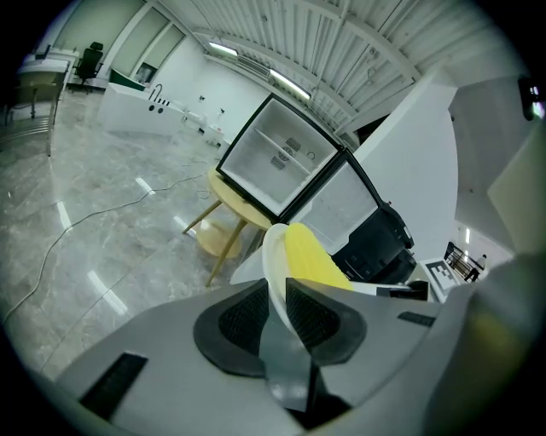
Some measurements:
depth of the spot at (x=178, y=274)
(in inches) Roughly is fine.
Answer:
29 in
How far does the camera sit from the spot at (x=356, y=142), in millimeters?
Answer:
2684 mm
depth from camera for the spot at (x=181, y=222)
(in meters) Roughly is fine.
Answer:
1.06 m
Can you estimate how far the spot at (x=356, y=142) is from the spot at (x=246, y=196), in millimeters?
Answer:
3519 mm
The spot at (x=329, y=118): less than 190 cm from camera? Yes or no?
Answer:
No
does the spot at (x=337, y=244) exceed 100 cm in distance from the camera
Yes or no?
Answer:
No
